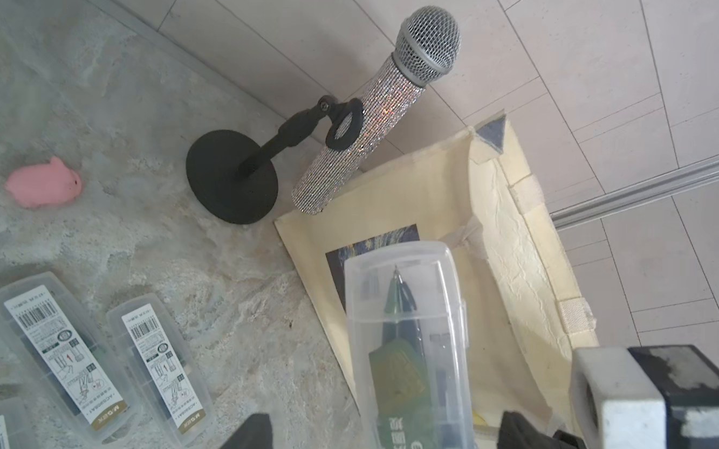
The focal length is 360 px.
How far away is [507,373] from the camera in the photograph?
29.3 centimetres

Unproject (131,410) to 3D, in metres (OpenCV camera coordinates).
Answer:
(-0.185, 0.143, 0.316)

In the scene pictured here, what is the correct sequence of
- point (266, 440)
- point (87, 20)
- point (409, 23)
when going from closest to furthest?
point (266, 440) → point (409, 23) → point (87, 20)

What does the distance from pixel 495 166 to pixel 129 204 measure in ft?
1.183

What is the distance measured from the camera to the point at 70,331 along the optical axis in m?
0.296

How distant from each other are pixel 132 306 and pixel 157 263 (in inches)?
1.98

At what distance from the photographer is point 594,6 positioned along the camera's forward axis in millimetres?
410

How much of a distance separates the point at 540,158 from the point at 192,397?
63.3 centimetres

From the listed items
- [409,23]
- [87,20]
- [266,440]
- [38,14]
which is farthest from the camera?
[87,20]

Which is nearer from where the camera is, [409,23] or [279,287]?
[409,23]

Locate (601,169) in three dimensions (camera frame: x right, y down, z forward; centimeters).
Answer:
(46.9, -9.9, 66.0)

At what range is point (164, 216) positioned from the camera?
0.386m

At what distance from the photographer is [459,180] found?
308 mm

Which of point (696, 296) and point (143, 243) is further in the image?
point (696, 296)

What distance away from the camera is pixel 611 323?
68.2 centimetres

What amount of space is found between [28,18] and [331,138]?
0.292 m

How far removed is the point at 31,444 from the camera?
0.885 feet

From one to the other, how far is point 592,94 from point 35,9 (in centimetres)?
67.2

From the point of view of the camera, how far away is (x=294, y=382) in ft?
1.421

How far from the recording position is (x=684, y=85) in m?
0.493

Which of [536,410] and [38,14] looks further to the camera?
[38,14]

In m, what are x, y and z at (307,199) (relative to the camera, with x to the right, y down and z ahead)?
(-0.054, -0.025, 0.389)

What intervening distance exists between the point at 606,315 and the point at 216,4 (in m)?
0.830
